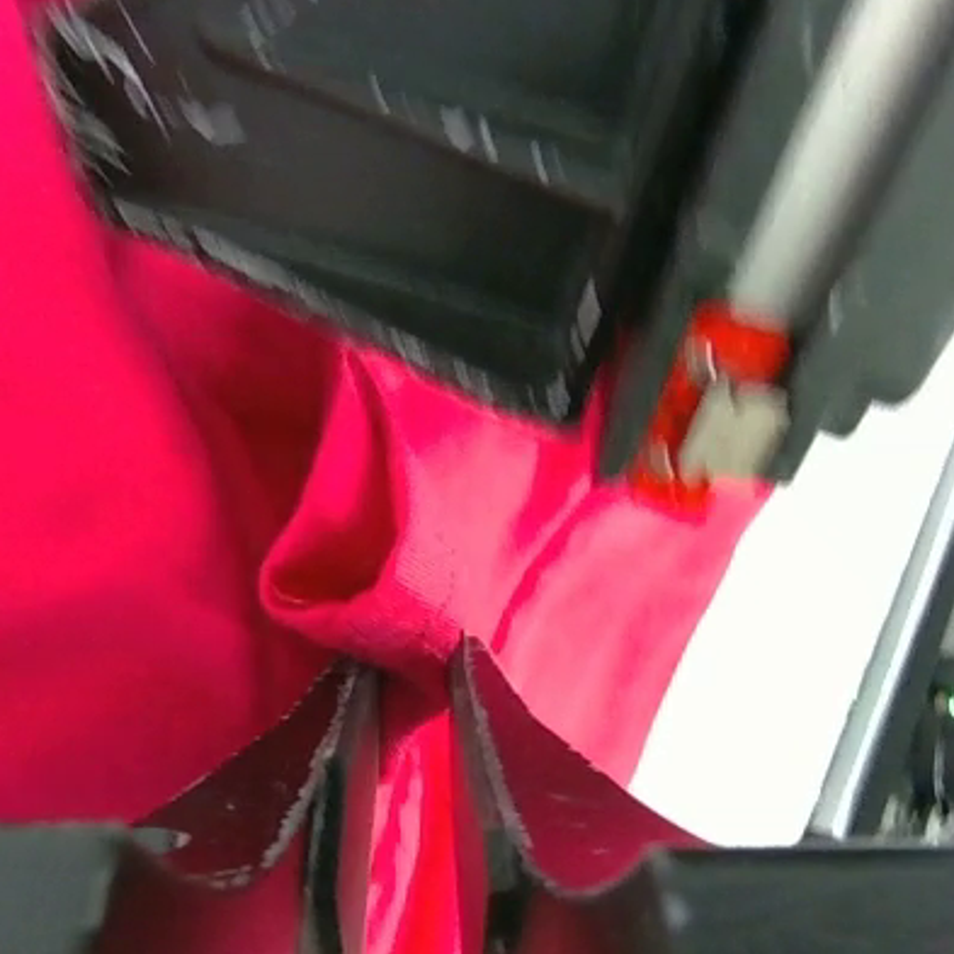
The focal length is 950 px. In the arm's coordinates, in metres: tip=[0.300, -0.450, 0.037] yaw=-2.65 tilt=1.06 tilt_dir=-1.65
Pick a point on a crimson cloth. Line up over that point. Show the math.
Crimson cloth: pixel (13, 513)
Where the gripper would land: (408, 653)
Offset right in the image ~ -0.055 m
Offset up in the image ~ 0.024 m
Image right, in the arm's axes = (cos(yaw), sin(yaw)) = (cos(-2.65), sin(-2.65)) = (-0.882, -0.472)
Image up, in the arm's axes = (-sin(yaw), cos(yaw)) = (0.472, -0.882)
Move = offset right * image right + offset up * image up = -0.055 * (-0.882, -0.472) + 0.024 * (0.472, -0.882) = (0.060, 0.005) m
Target = tip + move = (0.300, -0.450) + (0.060, 0.005) = (0.360, -0.445) m
Length of the move = sqrt(0.060**2 + 0.005**2) = 0.060 m
Lined up to begin with (within 0.02 m)? 0.060 >= 0.02, so no
